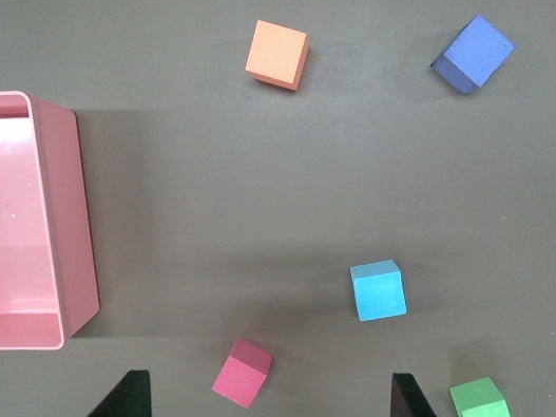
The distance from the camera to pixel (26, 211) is 24.2 inches.
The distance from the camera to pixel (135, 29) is 22.4 inches.
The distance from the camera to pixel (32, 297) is 24.9 inches.
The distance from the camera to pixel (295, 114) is 22.1 inches.
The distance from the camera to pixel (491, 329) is 22.3 inches.
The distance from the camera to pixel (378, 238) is 22.4 inches.
